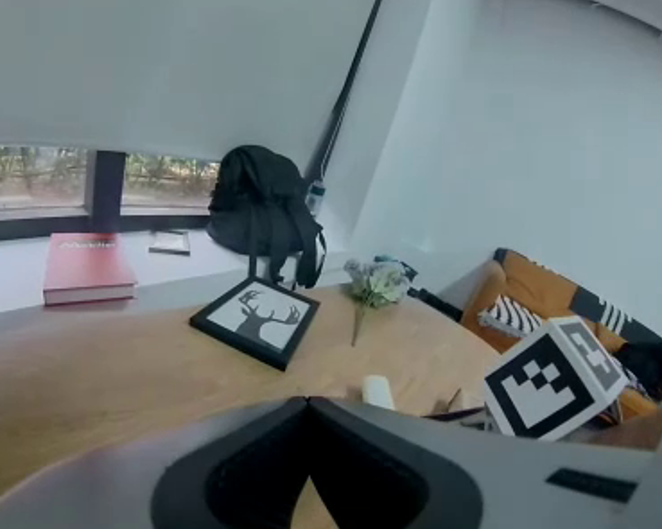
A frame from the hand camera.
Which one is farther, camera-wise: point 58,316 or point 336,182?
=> point 336,182
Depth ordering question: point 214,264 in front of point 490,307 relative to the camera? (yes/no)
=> yes
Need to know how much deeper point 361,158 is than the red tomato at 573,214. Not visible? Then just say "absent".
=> absent
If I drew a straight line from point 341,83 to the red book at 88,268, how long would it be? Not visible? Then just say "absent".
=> approximately 116.5 centimetres
